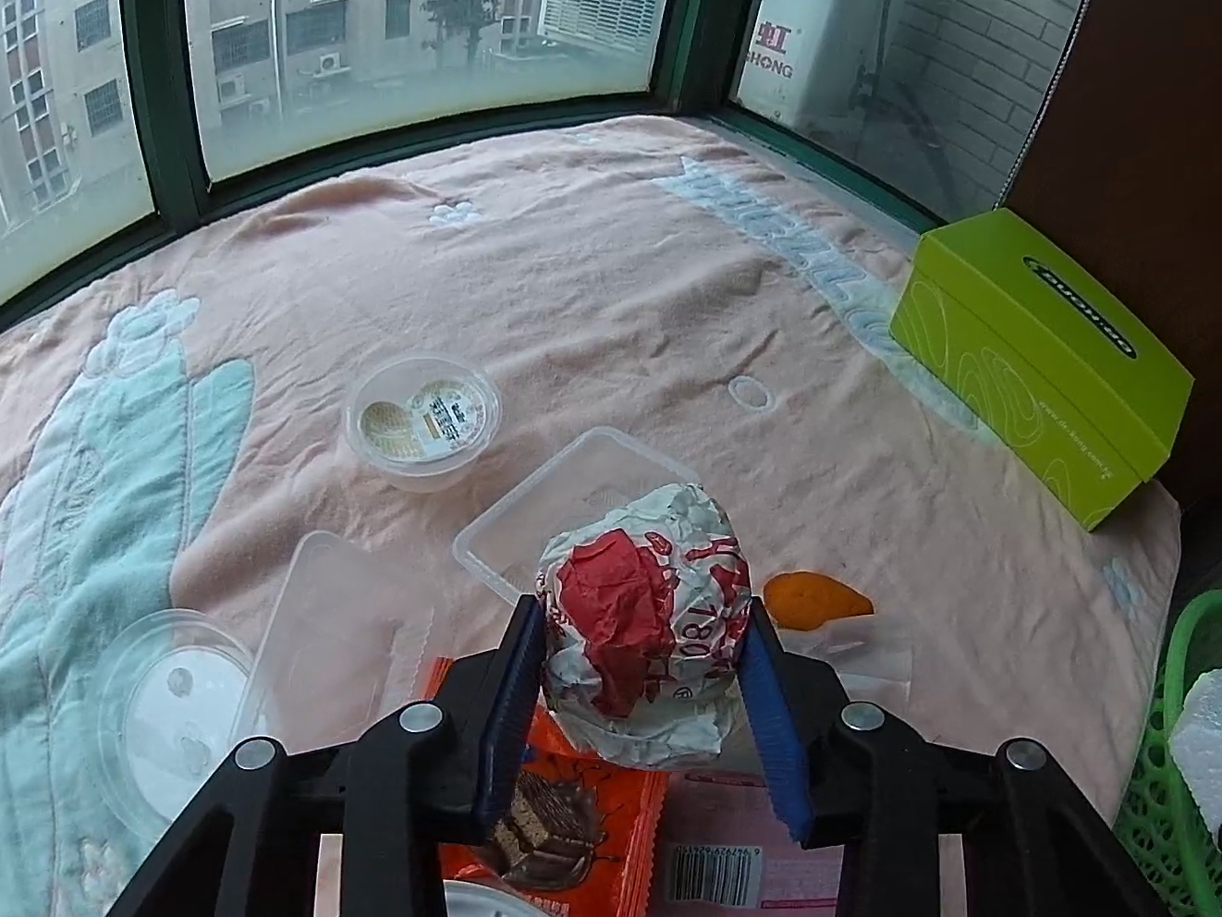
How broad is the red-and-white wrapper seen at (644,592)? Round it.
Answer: Roughly 4 cm.
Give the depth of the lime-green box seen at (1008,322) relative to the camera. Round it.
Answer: Maybe 28 cm.
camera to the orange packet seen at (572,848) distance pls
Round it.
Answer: Roughly 13 cm.
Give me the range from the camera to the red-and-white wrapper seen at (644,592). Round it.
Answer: The camera is 11 cm from the red-and-white wrapper seen at (644,592).
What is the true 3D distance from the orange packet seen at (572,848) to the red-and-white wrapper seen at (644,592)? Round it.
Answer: Best guess: 9 cm.
